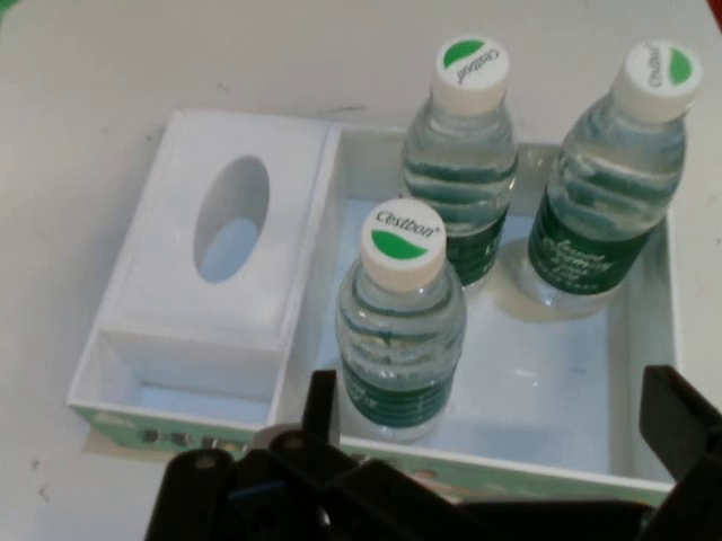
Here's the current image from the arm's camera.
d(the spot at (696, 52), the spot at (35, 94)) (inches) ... 20.8
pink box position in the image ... no pink box visible
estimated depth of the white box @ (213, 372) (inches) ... 15.2
